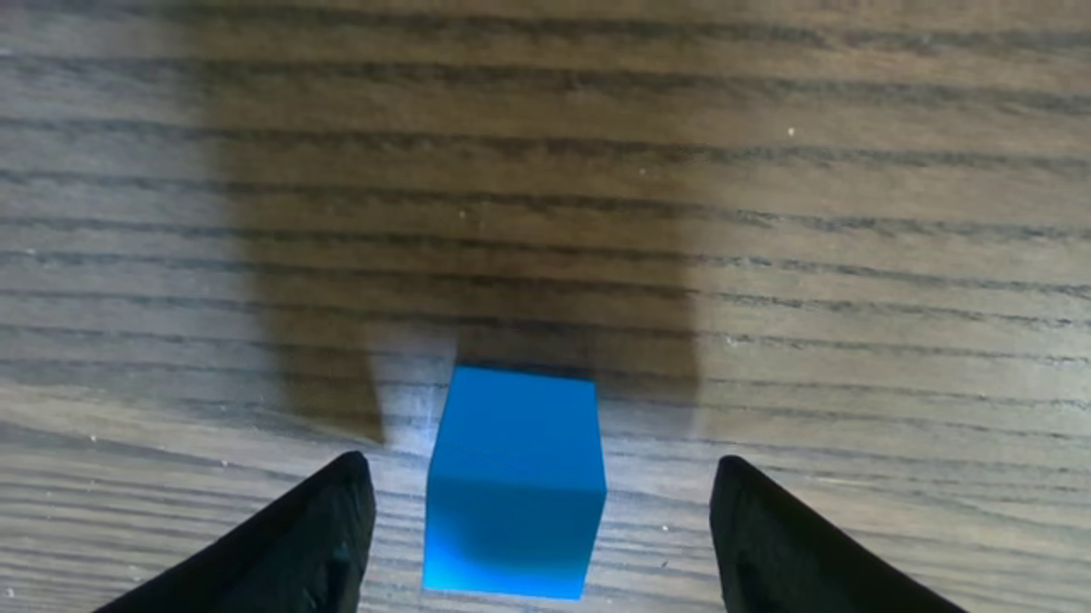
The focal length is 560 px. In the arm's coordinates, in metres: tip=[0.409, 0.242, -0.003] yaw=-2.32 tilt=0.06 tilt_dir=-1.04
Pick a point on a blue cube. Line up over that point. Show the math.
Blue cube: pixel (515, 486)
Where the gripper would land: (544, 483)
Gap right in the picture ~ -0.004 m
Gap up in the picture ~ 0.014 m
Picture right, in the arm's axes = (cos(yaw), sin(yaw)) = (cos(-2.32), sin(-2.32)) = (-0.681, -0.732)
Picture up, in the arm's axes = (-sin(yaw), cos(yaw)) = (0.732, -0.681)
Move = gap right * picture right + gap up * picture up = -0.004 * (-0.681, -0.732) + 0.014 * (0.732, -0.681) = (0.013, -0.007) m
New position = tip + move = (0.409, 0.242) + (0.013, -0.007) = (0.422, 0.235) m
Distance to move = sqrt(0.013**2 + (-0.007)**2) = 0.015 m
Lined up before the move (within 0.02 m)? 0.015 < 0.02, so yes
